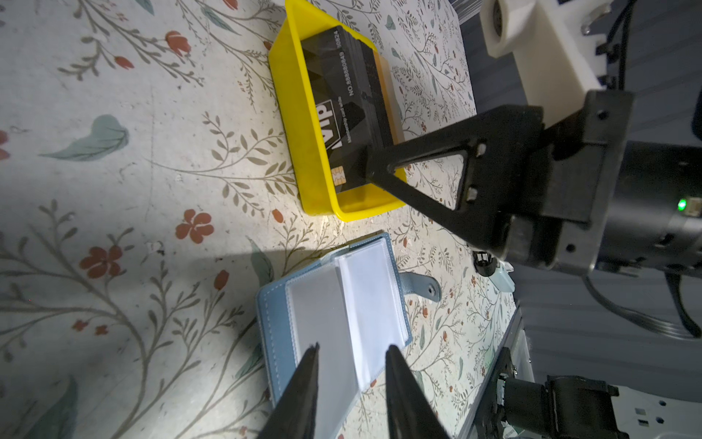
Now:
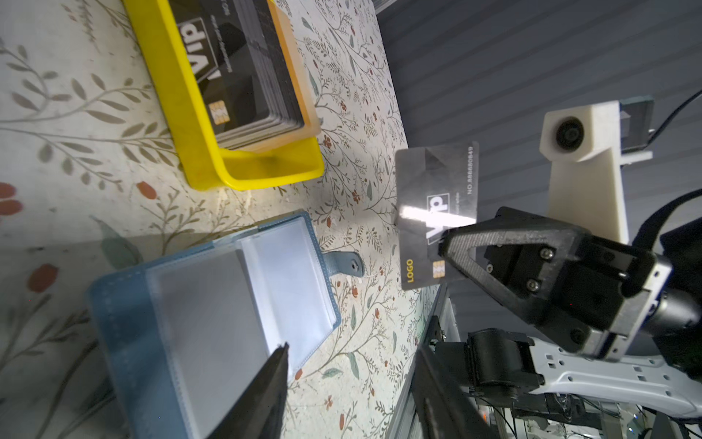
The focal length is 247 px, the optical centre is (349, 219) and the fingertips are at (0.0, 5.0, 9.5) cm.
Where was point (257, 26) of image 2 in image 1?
[365, 78]
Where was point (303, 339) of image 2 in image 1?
[380, 351]
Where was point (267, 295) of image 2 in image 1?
[354, 309]
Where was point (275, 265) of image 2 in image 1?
[361, 282]
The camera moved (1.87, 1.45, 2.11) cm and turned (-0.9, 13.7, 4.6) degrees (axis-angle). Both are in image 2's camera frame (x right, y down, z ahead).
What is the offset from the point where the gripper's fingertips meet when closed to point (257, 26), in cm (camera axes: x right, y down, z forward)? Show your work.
In image 1: (365, 78)
Lens distortion: small
Without the rotation = (365, 78) rotated by (0.9, -13.7, -4.6) degrees = (293, 72)
Parallax in y = 72 - 26 = 46 px
Pixels from centre = 72 - 219 = -147 px
Depth = (focal length * move down - pixels from centre * move ahead) / parallax = (247 * 1.45 - (-147) * 2.11) / 46 = (358.15 - (-310.17)) / 46 = 668.32 / 46 = 14.5 cm
Right of the camera ~ -5.5 cm
Down from the camera ~ -10.7 cm
Offset = (right, down, depth) - fingertips = (-5.5, -10.7, 14.5) - (0.0, 5.0, 9.5) = (-5.5, -15.7, 5.0) cm
Between the fingers? no
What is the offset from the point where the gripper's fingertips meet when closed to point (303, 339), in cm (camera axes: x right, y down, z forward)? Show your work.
In image 1: (380, 351)
Lens distortion: small
Without the rotation = (380, 351) rotated by (0.9, -13.7, -4.6) degrees = (331, 345)
Parallax in x = 331 - 303 = 28 px
Pixels from centre = 331 - 349 = -18 px
Depth = (focal length * move right - pixels from centre * move ahead) / parallax = (247 * 1.87 - (-18) * 2.11) / 28 = (461.89 - (-37.98)) / 28 = 499.87 / 28 = 17.9 cm
Right of the camera ~ -3.4 cm
Down from the camera ~ 8.1 cm
Offset = (right, down, depth) - fingertips = (-3.4, 8.1, 17.9) - (0.0, 5.0, 9.5) = (-3.4, 3.1, 8.4) cm
Between the fingers? no
